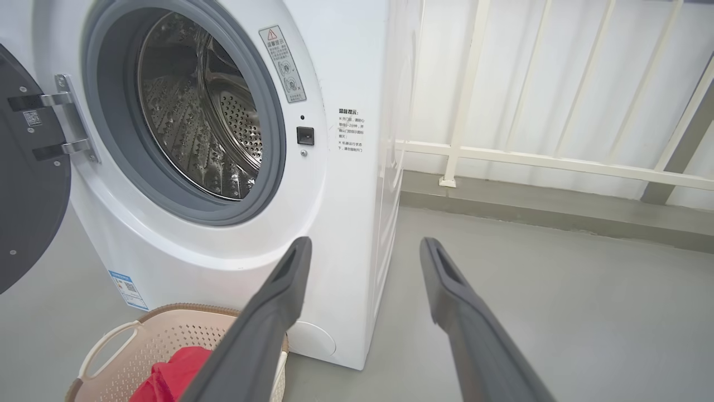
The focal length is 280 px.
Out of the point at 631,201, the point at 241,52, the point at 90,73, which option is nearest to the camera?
the point at 241,52

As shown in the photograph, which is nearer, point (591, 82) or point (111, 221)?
point (111, 221)

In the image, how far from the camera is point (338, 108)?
0.31 meters

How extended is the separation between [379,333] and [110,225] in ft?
2.01

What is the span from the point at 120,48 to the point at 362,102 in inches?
15.78

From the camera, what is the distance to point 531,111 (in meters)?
1.14

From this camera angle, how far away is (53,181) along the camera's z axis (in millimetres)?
423

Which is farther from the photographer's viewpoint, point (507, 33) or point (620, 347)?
point (507, 33)

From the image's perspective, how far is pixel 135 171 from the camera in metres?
0.47

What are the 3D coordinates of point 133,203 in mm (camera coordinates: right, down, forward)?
(-415, -37, 504)

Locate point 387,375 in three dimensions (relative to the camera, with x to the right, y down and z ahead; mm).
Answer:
(67, 320, 572)

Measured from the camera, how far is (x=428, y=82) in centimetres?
118.3

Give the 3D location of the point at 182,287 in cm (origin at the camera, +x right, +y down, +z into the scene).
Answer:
(-35.7, 13.3, 56.0)

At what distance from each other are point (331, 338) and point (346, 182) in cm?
32.0

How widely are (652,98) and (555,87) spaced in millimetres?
373

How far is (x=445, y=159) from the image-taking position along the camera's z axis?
1326 mm

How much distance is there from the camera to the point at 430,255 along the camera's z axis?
9.8cm

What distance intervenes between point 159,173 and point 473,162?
4.203ft

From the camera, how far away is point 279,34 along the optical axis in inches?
11.96

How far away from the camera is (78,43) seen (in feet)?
1.22

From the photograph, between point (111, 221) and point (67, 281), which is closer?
point (111, 221)

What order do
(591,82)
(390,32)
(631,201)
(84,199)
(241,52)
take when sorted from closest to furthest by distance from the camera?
(390,32) < (241,52) < (84,199) < (591,82) < (631,201)

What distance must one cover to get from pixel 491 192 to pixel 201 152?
1145mm
